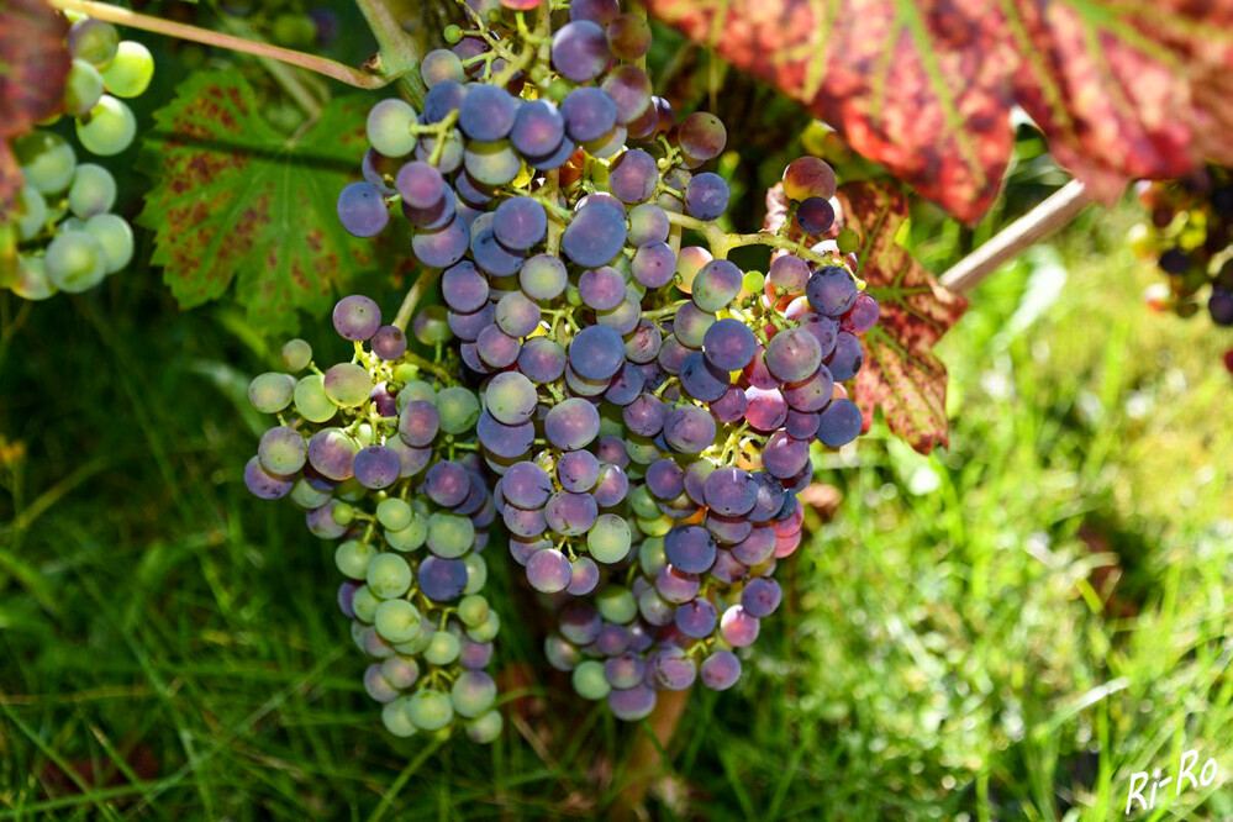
Q: Sanity check: how long is the bunch of grapes at (393, 514) really? Answer in a sentence.
A: Measured along its longest side, the bunch of grapes at (393, 514) is about 119 millimeters.
Q: width of the green vine leaf at (254, 203)? Answer in a sentence.
A: To fit around the green vine leaf at (254, 203), the fingers should spread 80 millimeters.
Q: Determine the distance from the grape stem at (753, 238) to the bunch of grapes at (393, 514). Answer in a sentence.
A: The Euclidean distance from the grape stem at (753, 238) to the bunch of grapes at (393, 514) measures 116 millimeters.
Q: Depth estimate for the grape stem at (753, 238), please. Answer in a sentence.
A: From the lens, the grape stem at (753, 238) is about 425 millimeters away.
Q: What depth does the camera see the bunch of grapes at (393, 514) at? Answer in a sentence.
A: The bunch of grapes at (393, 514) lies at roughly 449 millimeters from the camera.
